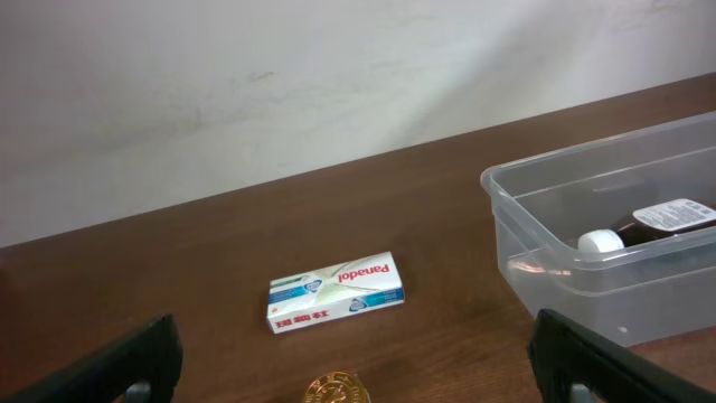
If I exchange the positions of the small gold-capped jar at (331, 384) and the white cap at (600, 241), which way does the small gold-capped jar at (331, 384) travel in this photo, right or left?
A) right
B) left
A)
On which side of the dark bottle at (679, 216), right or left as the camera sees it, should a brace go so it doesn't tip when the gripper pushes it sideways?
A) left
B) right
B)
On a slide of this picture viewed from its printed side, which way from the small gold-capped jar at (331, 384) is the dark bottle at (679, 216), left or right?
A) right
B) left
A)
